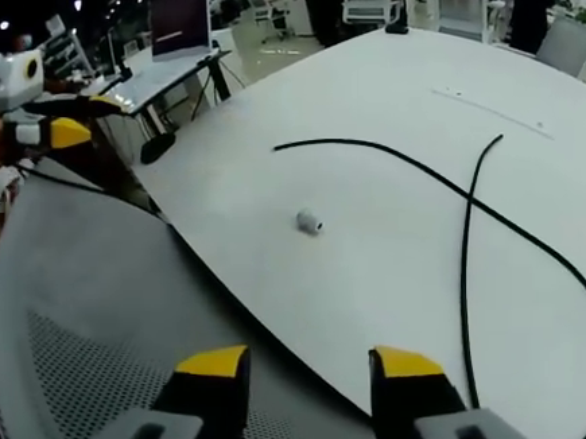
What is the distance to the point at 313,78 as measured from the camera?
0.678m

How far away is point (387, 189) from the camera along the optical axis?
0.370 m

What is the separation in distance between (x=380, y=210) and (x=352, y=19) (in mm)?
3074

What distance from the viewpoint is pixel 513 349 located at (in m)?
0.195

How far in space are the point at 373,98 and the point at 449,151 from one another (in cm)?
22.6

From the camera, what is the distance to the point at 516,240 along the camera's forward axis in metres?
0.268

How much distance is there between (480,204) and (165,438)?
39.2 cm

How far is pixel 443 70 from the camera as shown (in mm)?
598

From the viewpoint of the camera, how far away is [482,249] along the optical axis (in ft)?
0.903

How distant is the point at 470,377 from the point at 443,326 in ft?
0.200

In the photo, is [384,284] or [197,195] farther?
[197,195]

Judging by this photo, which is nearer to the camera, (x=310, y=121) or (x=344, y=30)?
(x=310, y=121)

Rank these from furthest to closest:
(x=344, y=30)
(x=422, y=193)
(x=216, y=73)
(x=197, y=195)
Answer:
(x=344, y=30) → (x=216, y=73) → (x=197, y=195) → (x=422, y=193)

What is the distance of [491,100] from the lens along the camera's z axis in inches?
18.66

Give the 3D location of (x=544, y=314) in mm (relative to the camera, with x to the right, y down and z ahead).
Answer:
(268, 101, 202)

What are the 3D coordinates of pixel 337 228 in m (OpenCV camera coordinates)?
(0.055, 0.011, 0.347)

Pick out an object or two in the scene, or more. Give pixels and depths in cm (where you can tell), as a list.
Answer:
- gland (310, 224): 35.2 cm
- cable (465, 240)

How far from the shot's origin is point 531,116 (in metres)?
0.416
